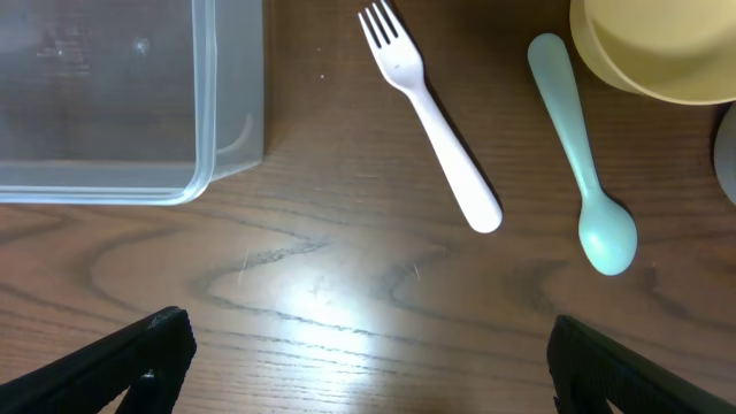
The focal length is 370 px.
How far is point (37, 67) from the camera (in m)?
0.26
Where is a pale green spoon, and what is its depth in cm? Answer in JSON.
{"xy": [581, 150], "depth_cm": 23.3}
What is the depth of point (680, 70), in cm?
21.8
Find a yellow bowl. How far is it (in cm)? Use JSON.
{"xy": [656, 46], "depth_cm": 22.0}
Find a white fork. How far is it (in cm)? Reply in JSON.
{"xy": [431, 115], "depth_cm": 23.7}
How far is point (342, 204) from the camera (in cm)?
25.8
